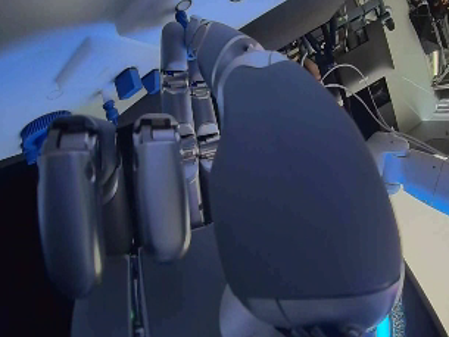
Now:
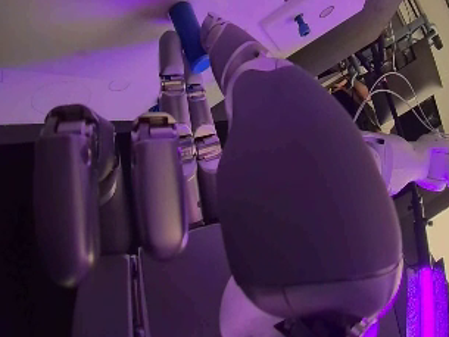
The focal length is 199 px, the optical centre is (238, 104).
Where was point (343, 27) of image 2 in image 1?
[283, 9]
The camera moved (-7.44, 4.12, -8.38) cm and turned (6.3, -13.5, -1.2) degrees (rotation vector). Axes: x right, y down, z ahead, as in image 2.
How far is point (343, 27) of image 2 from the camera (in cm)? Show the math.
Match in image 1: (283, 9)
Lens distortion: too large to triangulate
Estimated depth ≈ 35.0 cm
